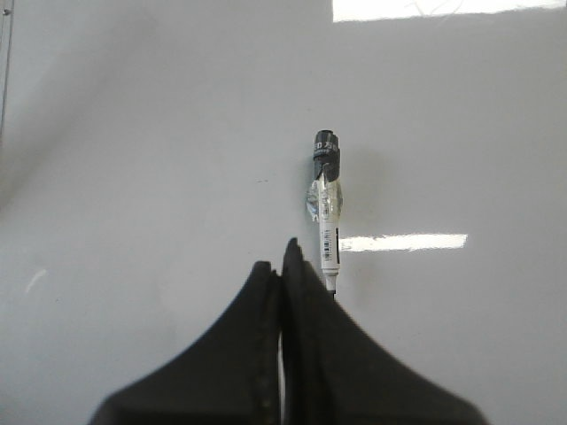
What is the depth value of the spot at pixel <217, 53>, in millimetres?
In camera coordinates, the spot at pixel <217, 53> has a depth of 395 millimetres.

Estimate how far from the lens the spot at pixel <349, 220> is. In millimetres, please.
The spot at pixel <349, 220> lies at roughly 364 millimetres from the camera.

is the spot at pixel <425, 180> closer than 200 millimetres to the camera
no

In three-dimensional space, how far apart are the spot at pixel <130, 183> and the spot at pixel <238, 121>, in millimetres?
Straight-line distance, the spot at pixel <130, 183> to the spot at pixel <238, 121>: 107 millimetres.

